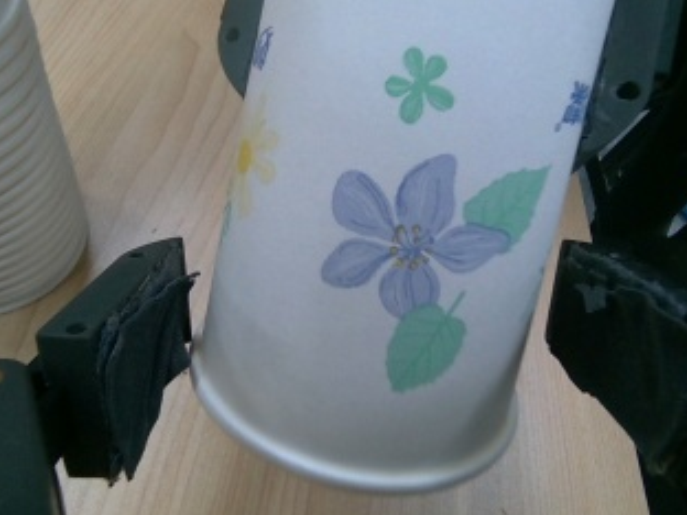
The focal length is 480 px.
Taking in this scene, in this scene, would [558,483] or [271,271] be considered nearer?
[271,271]

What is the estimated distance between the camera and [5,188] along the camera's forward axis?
0.128m

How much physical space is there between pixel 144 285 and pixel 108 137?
0.581 ft

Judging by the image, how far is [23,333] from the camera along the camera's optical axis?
0.537 feet

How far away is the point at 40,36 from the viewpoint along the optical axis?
9.67 inches

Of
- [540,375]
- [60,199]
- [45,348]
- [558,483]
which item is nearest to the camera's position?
[45,348]

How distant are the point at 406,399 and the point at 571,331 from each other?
0.033 m

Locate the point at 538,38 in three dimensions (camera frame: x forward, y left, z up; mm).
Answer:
(63, -25, 28)

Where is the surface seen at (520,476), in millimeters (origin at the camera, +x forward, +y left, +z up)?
(184, -67, -84)

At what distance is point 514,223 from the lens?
69mm

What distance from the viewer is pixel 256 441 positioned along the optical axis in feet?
0.263

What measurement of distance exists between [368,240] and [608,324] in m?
0.041

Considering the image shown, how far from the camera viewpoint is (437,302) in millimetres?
70

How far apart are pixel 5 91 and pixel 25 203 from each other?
0.038 m

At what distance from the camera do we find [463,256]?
6.9 centimetres

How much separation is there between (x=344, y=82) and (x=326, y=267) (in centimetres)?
2.6

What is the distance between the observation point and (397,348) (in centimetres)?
7.1

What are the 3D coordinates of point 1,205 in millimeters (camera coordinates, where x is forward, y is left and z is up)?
(131, 98, 15)

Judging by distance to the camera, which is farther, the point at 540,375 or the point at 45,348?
the point at 540,375

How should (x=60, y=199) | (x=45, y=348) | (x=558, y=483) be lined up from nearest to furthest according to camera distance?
(x=45, y=348) → (x=60, y=199) → (x=558, y=483)

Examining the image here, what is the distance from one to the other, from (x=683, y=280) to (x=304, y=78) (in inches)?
12.40

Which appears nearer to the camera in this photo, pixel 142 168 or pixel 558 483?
pixel 558 483

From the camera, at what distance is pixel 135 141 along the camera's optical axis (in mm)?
223
